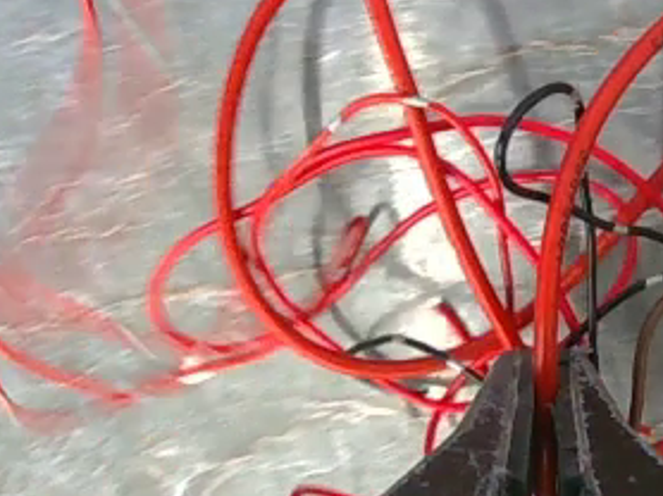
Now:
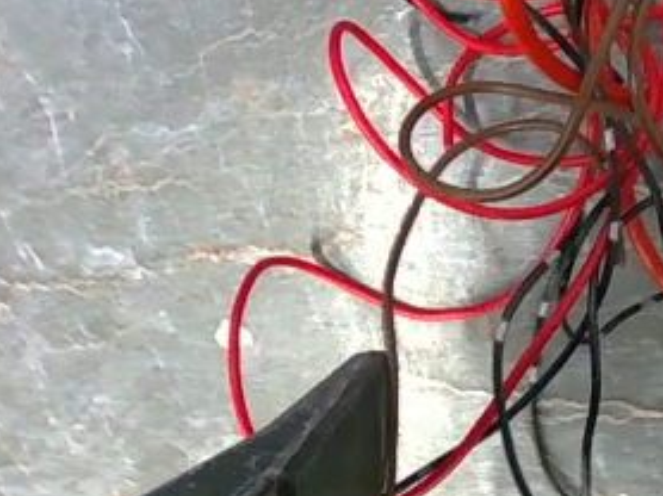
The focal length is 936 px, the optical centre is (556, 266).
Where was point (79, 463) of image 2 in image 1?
[65, 492]
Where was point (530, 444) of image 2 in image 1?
hidden
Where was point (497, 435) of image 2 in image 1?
hidden
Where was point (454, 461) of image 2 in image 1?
hidden
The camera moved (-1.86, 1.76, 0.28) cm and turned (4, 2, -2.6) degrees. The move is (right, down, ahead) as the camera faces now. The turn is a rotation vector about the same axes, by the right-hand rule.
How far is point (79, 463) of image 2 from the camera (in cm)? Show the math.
In image 1: (65, 492)
Lens distortion: small
Corrected for the turn = (65, 492) rotated by (-4, -2, 2.6) degrees = (1, 543)
Disparity in y = 543 − 463 = 80 px
Pixels from centre = 543 − 266 = 277 px
Depth = (focal length × move down − pixels from centre × move ahead) ÷ disparity = (936 × 1.76 − 277 × 0.28) ÷ 80 = (1647.36 − 77.56) ÷ 80 = 1569.8 ÷ 80 = 19.6 cm
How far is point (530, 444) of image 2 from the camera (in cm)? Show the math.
In image 1: hidden, so can't triangulate
Depth by eye ≈ 17.8 cm
